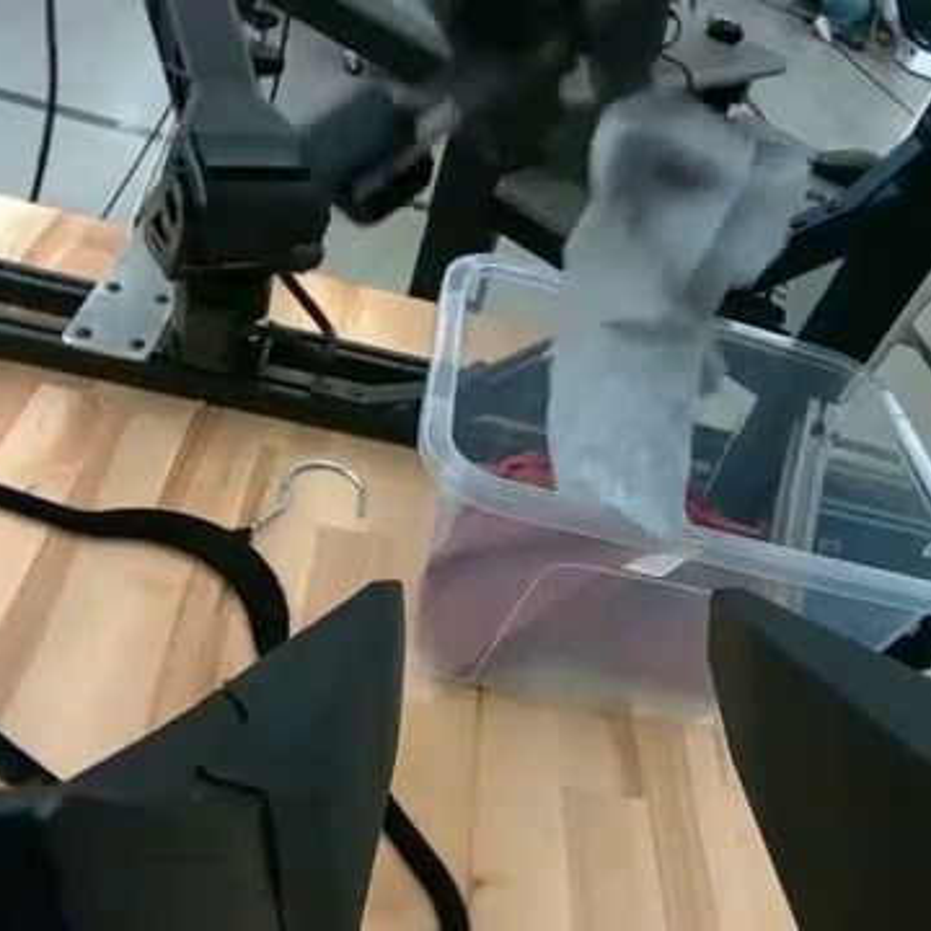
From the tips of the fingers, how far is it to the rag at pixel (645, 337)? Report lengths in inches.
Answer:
~8.6 in
